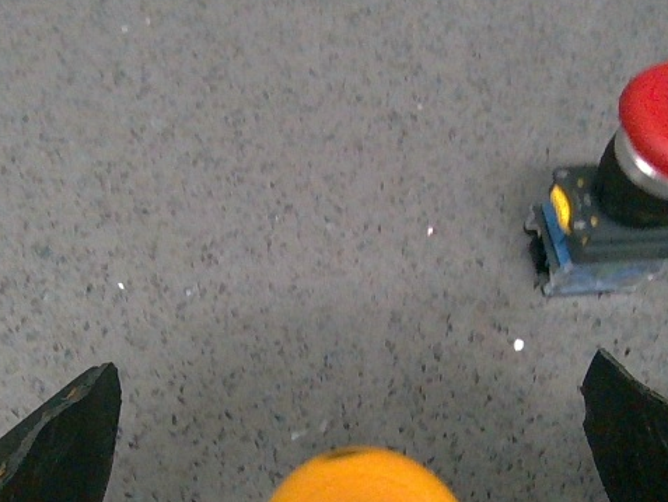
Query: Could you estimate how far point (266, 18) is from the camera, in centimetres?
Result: I'd estimate 26.3 cm.
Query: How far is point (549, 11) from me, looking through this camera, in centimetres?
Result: Maybe 27.0 cm.
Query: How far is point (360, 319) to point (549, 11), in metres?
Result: The distance is about 0.183 m.
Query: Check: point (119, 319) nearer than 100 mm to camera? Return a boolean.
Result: False
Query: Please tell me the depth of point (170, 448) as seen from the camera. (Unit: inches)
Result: 6.5 in.
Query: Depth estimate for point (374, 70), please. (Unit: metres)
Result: 0.247 m from the camera.
